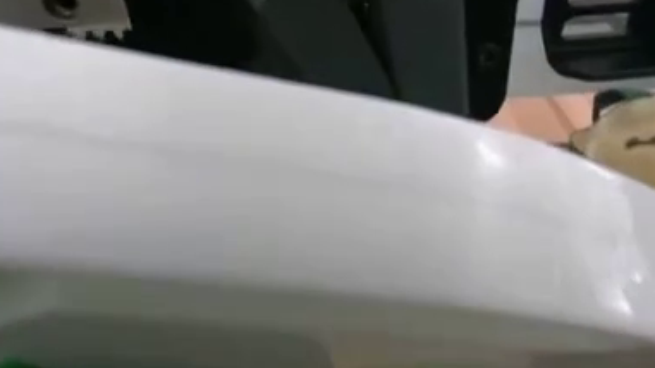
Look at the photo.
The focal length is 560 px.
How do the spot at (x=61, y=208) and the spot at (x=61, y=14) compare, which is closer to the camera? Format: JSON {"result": "spot at (x=61, y=208)"}
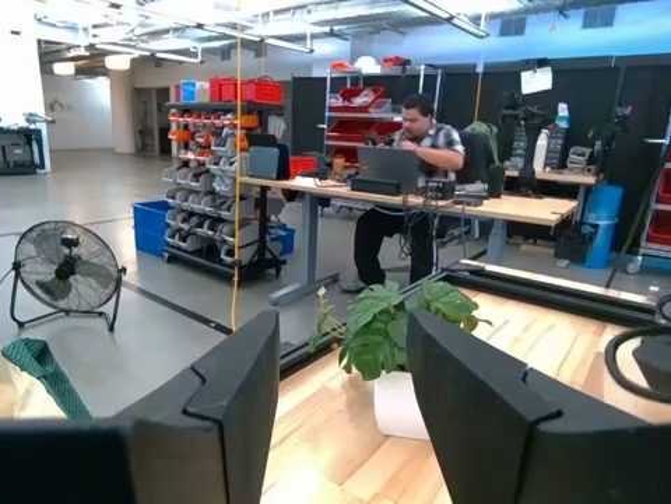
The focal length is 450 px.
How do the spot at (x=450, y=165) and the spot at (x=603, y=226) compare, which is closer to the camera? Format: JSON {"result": "spot at (x=450, y=165)"}
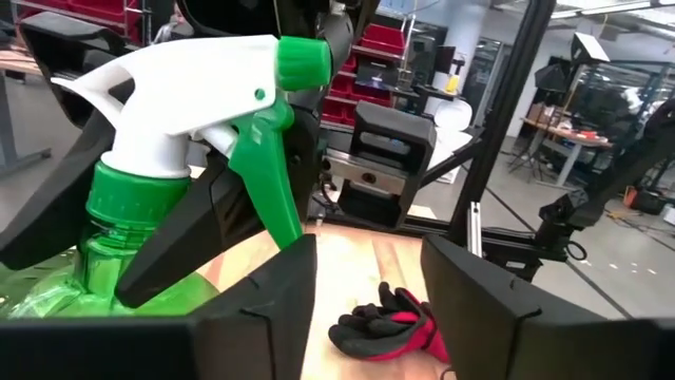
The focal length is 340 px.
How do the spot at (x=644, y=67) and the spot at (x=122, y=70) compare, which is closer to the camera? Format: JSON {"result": "spot at (x=122, y=70)"}
